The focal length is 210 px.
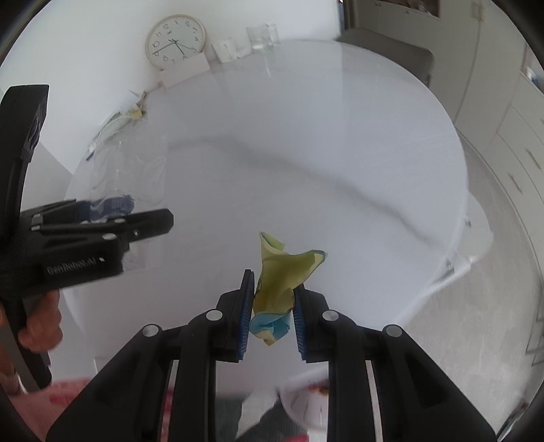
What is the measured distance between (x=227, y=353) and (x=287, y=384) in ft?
0.55

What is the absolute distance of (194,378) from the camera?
0.151ft

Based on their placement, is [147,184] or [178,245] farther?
[147,184]

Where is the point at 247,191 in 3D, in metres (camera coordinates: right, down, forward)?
(-0.035, -0.046, 0.296)

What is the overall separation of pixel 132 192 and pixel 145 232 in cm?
27.9

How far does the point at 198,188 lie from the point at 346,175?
0.23 metres

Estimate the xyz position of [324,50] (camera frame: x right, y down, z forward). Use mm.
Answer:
(189, -612, 533)

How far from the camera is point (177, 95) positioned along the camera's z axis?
54.8 centimetres

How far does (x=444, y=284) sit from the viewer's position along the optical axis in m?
0.18

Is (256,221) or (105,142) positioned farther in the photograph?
(105,142)

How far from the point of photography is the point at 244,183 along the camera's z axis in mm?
304

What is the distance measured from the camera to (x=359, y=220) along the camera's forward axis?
0.24 m

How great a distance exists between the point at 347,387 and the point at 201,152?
0.40 metres

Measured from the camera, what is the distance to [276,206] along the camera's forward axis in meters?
0.28

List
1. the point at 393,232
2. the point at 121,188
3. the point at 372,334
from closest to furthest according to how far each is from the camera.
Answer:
the point at 372,334, the point at 393,232, the point at 121,188

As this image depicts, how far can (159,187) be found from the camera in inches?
13.51

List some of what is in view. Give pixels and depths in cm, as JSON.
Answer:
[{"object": "bench", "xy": [340, 136], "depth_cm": 31.5}, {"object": "crumpled wrapper", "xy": [279, 279], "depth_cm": 11.4}]

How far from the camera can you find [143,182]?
0.36 metres
